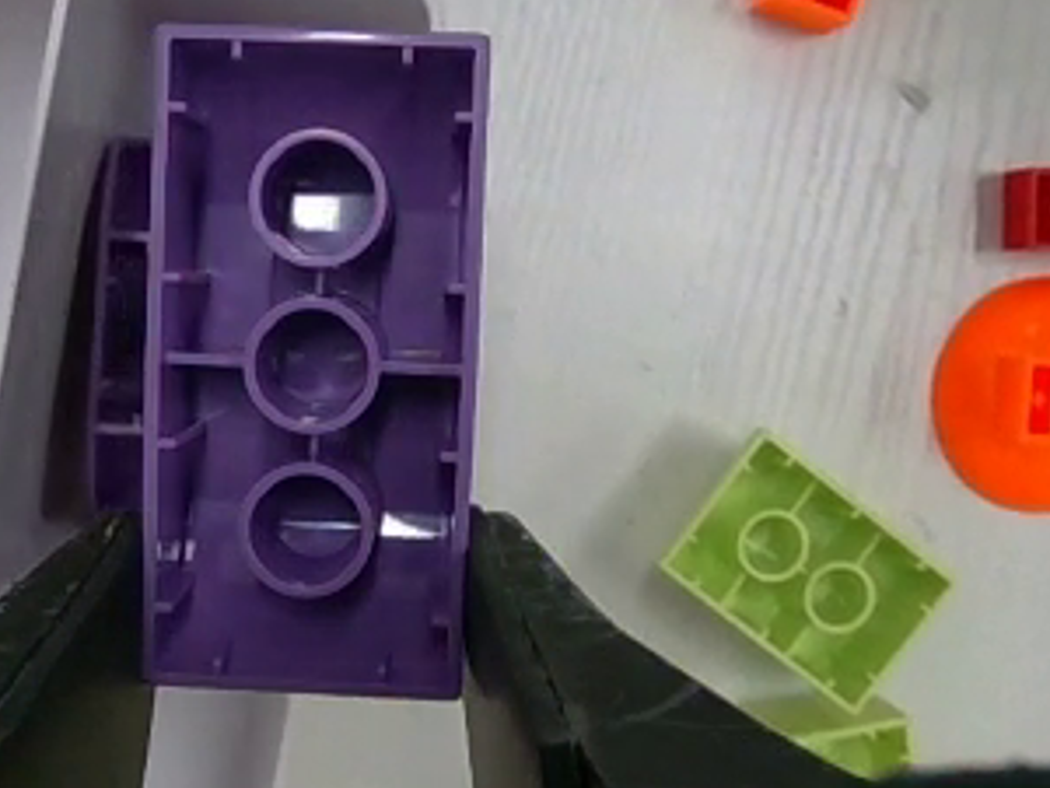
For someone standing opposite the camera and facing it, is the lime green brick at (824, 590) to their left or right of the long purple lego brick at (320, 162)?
left
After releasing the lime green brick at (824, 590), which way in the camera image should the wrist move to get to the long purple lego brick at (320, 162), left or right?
left
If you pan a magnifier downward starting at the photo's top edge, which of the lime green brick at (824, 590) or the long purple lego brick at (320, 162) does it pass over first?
the long purple lego brick
